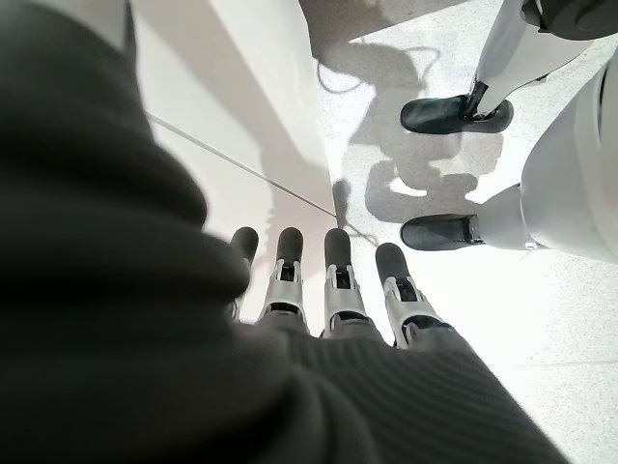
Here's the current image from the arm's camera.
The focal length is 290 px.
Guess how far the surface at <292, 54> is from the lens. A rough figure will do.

approximately 46 centimetres

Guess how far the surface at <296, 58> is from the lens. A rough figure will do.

approximately 49 centimetres

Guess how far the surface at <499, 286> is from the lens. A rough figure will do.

approximately 49 centimetres

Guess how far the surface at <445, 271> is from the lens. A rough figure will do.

approximately 52 centimetres

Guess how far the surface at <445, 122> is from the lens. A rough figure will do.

approximately 52 centimetres

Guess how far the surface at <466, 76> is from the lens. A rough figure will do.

approximately 53 centimetres

